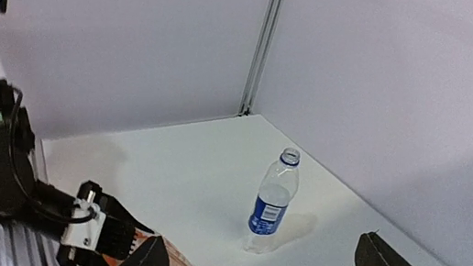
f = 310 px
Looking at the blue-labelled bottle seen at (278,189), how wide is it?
Something like 5.3 cm.

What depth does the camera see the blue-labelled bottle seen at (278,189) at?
That's 47.4 cm.

